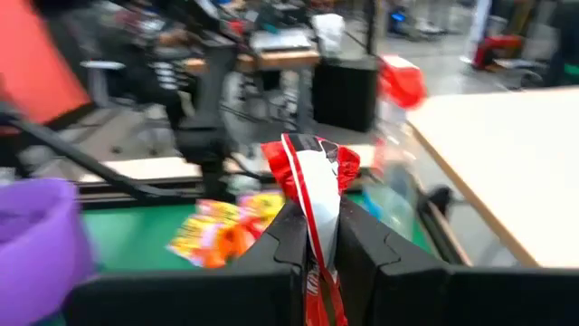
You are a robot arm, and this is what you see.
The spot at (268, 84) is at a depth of 114 inches.
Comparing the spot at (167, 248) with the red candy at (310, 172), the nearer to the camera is the red candy at (310, 172).
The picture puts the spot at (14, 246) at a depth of 12 inches.
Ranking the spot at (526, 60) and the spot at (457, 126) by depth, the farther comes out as the spot at (526, 60).
